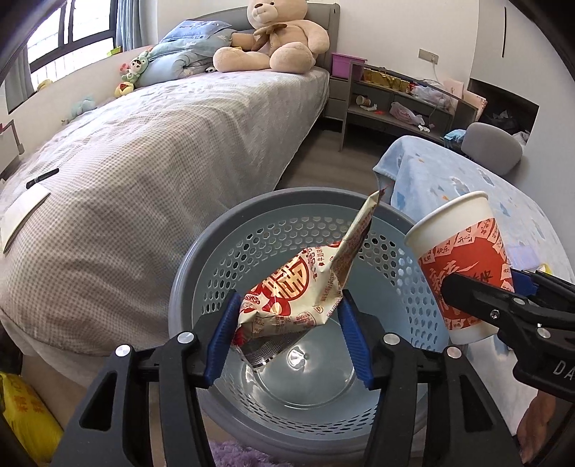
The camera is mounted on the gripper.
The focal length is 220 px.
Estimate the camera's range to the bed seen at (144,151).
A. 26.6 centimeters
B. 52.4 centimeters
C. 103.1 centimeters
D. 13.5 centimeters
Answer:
A.
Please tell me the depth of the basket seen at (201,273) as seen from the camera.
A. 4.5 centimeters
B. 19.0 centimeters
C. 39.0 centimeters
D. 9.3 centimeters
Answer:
B.
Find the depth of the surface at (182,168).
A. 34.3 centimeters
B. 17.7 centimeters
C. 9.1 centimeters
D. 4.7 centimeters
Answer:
A.
